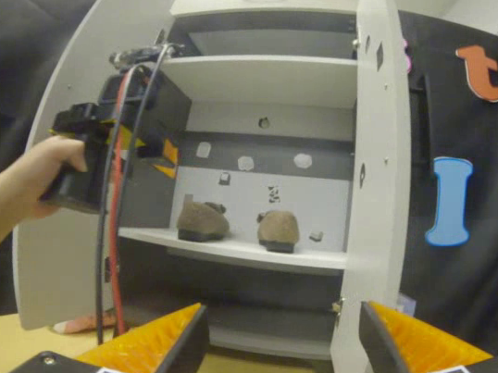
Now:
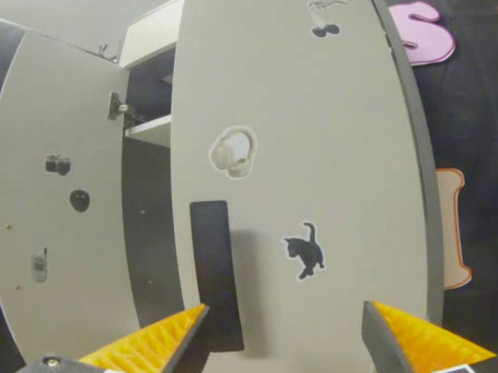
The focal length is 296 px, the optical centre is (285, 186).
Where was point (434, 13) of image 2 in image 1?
[405, 43]
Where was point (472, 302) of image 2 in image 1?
hidden
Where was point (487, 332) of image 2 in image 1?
hidden
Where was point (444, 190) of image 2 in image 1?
hidden
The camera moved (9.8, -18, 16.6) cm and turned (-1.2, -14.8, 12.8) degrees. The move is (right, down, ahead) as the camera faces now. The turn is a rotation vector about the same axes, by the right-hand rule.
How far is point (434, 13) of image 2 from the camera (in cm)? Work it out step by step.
Same point in image 1: (405, 43)
Lens distortion: too large to triangulate
Depth by eye ≈ 60.6 cm
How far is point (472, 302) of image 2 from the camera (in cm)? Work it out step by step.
Same point in image 1: hidden, so can't triangulate
Depth by eye ≈ 58.0 cm
